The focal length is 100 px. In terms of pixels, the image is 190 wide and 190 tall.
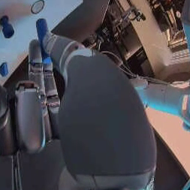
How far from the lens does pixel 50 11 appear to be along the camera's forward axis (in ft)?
0.441

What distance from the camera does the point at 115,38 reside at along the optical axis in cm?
59.0

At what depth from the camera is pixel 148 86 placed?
1.463 ft

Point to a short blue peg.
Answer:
(41, 34)

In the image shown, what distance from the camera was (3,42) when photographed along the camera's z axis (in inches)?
3.73

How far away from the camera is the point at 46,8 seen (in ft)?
0.391

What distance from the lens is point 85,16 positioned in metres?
0.283

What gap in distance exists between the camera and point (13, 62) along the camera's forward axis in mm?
160

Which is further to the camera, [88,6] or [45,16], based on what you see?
[88,6]

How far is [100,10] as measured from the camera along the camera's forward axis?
33.7 cm

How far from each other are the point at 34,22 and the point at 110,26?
52.7 centimetres

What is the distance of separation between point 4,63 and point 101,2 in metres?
0.315

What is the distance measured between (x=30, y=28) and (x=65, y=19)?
10.4 cm

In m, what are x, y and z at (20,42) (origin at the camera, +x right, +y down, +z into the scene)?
(-0.127, -0.072, 0.132)

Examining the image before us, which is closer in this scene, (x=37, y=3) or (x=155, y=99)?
(x=37, y=3)

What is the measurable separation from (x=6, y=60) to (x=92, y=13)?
0.983 ft

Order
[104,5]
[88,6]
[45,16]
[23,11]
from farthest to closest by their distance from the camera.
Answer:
[104,5] → [88,6] → [45,16] → [23,11]

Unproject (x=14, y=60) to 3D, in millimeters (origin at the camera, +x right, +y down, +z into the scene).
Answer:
(-165, -55, 159)
